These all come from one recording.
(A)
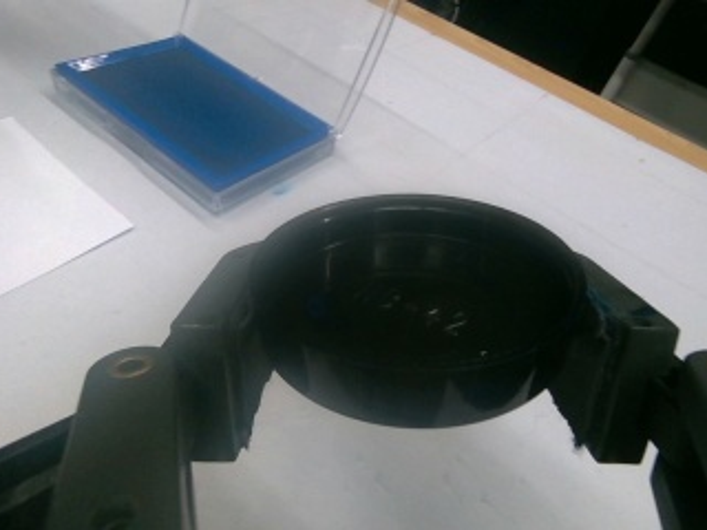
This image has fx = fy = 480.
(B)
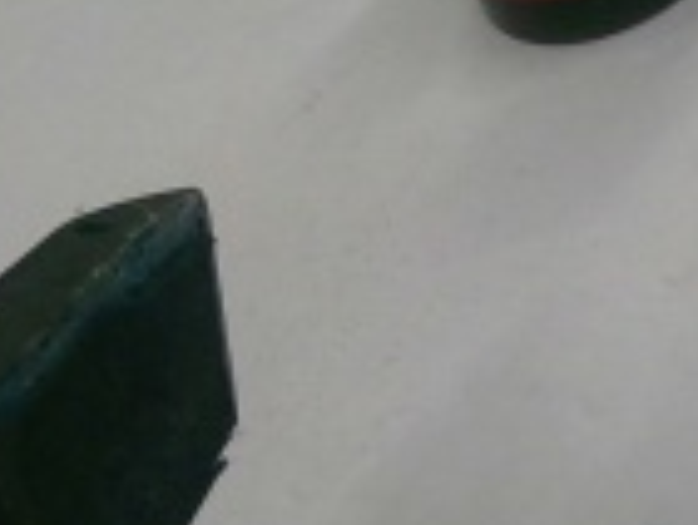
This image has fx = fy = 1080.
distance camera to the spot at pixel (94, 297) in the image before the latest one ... 18.8 cm
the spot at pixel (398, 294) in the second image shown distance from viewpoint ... 18.3 cm
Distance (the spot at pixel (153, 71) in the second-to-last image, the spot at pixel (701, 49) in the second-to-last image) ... 159.0 cm
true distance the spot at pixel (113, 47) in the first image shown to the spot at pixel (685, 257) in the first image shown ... 38.3 cm
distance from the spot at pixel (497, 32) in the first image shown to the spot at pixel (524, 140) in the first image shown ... 156.8 cm
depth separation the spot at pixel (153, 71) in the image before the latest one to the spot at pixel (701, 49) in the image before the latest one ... 104.3 cm
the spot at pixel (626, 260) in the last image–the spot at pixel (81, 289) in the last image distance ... 9.8 cm
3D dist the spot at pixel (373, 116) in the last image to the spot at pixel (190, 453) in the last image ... 12.5 cm
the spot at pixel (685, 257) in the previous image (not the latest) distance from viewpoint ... 27.8 cm
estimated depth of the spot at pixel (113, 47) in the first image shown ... 31.8 cm
